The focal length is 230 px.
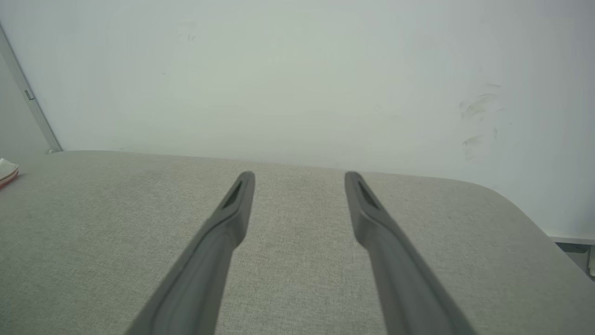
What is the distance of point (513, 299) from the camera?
0.765 ft

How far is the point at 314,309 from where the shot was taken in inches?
8.74

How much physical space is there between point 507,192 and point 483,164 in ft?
0.435

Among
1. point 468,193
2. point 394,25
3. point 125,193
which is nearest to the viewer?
point 125,193

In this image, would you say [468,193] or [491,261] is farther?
[468,193]

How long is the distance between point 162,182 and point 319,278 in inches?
13.01

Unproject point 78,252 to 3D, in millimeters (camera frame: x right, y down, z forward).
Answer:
(-273, 112, 272)

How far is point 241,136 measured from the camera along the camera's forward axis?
0.689 metres

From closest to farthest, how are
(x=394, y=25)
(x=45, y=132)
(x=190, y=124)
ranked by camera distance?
(x=394, y=25)
(x=190, y=124)
(x=45, y=132)

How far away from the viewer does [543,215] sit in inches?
25.87

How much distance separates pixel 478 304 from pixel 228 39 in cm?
68.0

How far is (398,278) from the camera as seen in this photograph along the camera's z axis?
6.1cm

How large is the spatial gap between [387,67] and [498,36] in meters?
0.242

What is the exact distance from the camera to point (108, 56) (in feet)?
2.079

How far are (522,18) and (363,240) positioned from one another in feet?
2.262

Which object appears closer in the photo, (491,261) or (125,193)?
(491,261)

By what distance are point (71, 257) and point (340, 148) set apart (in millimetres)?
588

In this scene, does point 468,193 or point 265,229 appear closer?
point 265,229

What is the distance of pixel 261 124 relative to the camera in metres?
0.661

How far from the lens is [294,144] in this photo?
0.675 m

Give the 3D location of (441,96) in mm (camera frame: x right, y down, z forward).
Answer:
(364, -169, 553)

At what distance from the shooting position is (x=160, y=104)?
681mm

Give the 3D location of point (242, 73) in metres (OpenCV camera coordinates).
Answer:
(-0.142, -0.243, 0.601)
